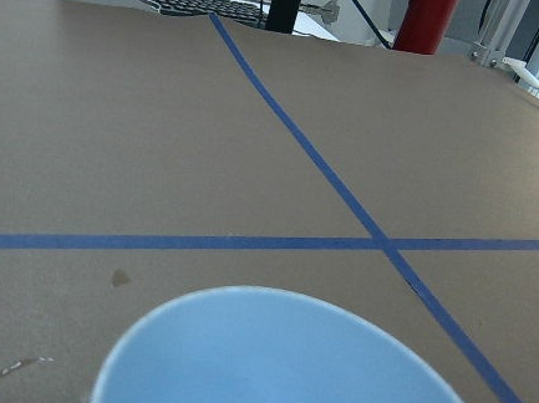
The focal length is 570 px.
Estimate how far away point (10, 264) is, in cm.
24.4
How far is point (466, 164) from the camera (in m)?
0.457
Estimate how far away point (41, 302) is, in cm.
22.9
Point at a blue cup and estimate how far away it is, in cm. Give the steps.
Pixel: (178, 376)
Edge pixels: (97, 381), (443, 381)
Apparent size = 443 - 97 = 346 px
Real size ≈ 9.3 cm
Distance from the camera = focal length · real size / apparent size = 570 · 9.3 / 346 = 15.3 cm
